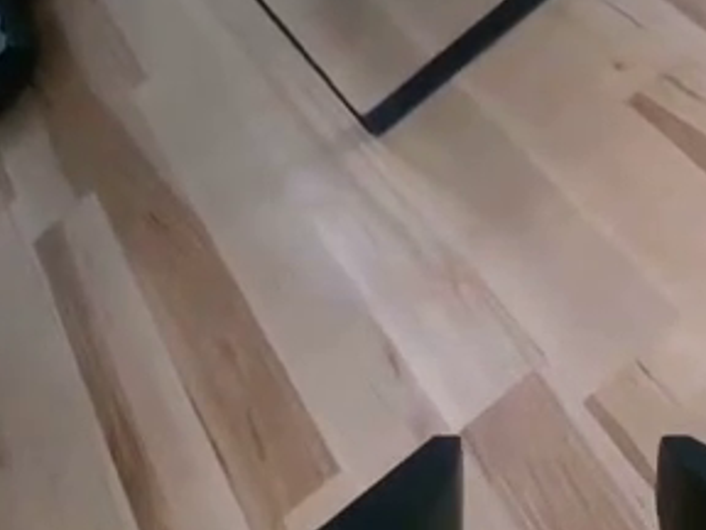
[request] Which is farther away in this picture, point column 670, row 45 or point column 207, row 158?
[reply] Point column 207, row 158.
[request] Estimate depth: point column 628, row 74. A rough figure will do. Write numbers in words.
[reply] Thirteen inches.
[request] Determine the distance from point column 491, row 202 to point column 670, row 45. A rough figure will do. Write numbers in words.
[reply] Four inches.
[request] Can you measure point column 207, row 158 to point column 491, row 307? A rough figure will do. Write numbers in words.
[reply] Seven inches.
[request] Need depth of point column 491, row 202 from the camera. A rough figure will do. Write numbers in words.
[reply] Thirteen inches.
